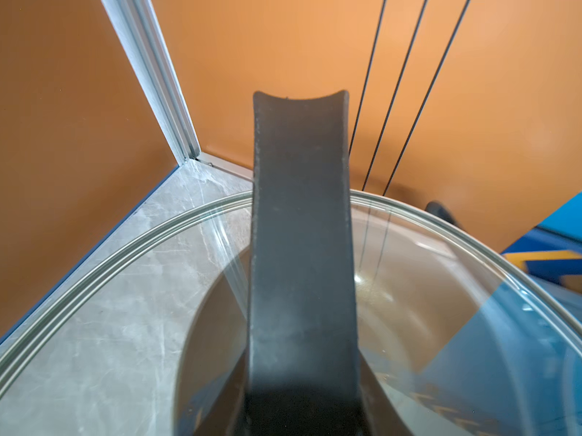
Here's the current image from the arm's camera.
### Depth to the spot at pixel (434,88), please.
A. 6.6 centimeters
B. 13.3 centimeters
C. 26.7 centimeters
C. 26.7 centimeters

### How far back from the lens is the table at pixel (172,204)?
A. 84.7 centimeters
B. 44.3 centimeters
B. 44.3 centimeters

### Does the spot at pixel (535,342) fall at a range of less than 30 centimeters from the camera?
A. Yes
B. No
A. Yes

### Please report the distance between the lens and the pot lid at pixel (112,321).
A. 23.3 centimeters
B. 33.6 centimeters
B. 33.6 centimeters

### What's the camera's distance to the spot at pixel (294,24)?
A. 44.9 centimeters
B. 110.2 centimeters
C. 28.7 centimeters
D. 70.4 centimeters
C. 28.7 centimeters

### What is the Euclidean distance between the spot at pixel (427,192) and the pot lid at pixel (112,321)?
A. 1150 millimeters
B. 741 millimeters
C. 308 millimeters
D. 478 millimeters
D. 478 millimeters

